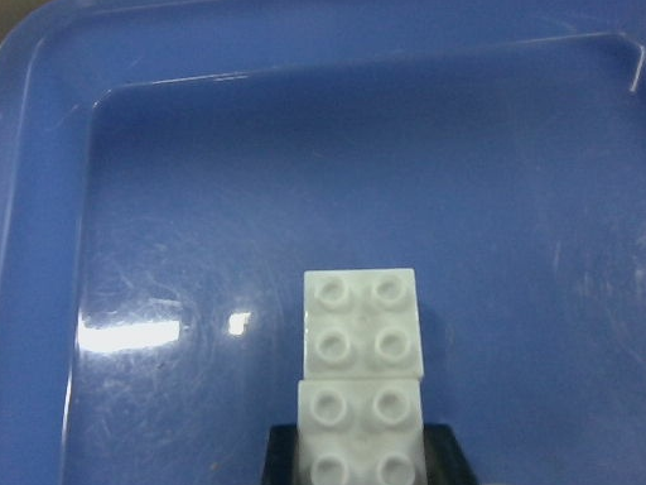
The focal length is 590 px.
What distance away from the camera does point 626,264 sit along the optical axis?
0.625 ft

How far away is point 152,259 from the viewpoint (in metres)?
0.20

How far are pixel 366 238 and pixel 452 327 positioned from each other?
0.135 ft

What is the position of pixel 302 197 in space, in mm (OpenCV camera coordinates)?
(-7, -16, 207)

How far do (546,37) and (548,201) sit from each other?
78 millimetres

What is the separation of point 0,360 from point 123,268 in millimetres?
47

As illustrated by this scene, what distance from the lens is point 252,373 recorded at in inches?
6.99

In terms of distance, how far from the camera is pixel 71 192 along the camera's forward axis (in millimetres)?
210

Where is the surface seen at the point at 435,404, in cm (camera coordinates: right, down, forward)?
(3.3, 4.7, 17.1)

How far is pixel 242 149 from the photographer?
0.713ft

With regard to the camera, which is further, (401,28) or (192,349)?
(401,28)

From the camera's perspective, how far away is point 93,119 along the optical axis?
227mm

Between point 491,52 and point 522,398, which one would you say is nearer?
point 522,398

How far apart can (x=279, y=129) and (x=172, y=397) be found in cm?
10.4

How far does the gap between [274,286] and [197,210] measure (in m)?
0.04

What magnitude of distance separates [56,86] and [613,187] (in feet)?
0.67

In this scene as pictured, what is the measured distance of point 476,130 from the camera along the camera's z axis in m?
0.22

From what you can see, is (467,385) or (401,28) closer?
(467,385)

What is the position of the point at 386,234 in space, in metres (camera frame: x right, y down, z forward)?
(0.022, -0.003, 0.199)

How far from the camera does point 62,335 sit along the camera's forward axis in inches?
7.25

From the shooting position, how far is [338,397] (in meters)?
0.15
